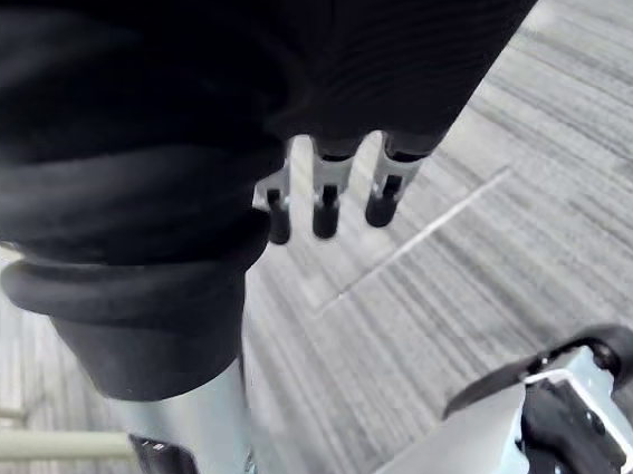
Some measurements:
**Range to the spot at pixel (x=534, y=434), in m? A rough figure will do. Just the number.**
0.14

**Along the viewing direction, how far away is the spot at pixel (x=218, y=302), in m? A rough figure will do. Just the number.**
0.06

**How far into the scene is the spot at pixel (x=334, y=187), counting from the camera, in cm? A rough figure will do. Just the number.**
16

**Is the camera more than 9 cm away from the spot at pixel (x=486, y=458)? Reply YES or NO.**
YES

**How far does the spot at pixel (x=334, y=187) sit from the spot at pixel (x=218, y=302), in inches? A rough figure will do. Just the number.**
4

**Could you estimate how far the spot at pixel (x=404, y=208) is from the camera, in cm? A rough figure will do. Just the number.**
54

